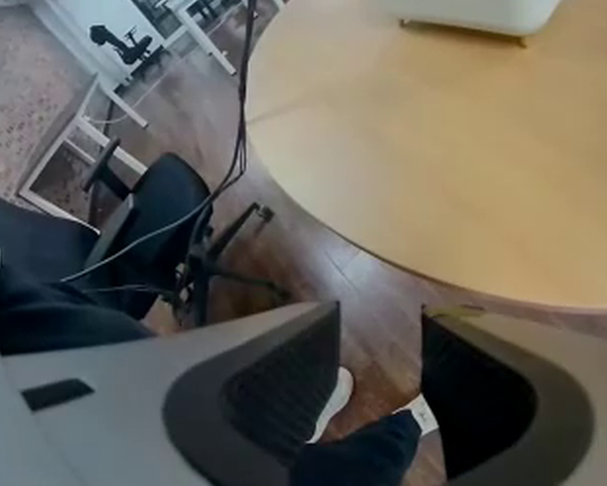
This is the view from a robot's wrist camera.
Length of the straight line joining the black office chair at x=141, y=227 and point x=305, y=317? 38.1 in.
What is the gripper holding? Nothing; its jaws are open.
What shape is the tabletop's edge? The tabletop has a rounded, curved edge.
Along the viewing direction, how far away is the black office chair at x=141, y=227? 36.5 in.
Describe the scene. This is an indoor room with a dark wood-look floor, seen from above the gripper's two jaws. A light wooden table with a white object on it is at the upper right, and a black office chair is on the left with cables hanging nearby. White-framed furniture, another black chair and a patterned reddish surface are in the background, and a person's white shoes show between and beside the jaws.
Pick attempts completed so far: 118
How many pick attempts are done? 118 pick attempts have been completed so far.
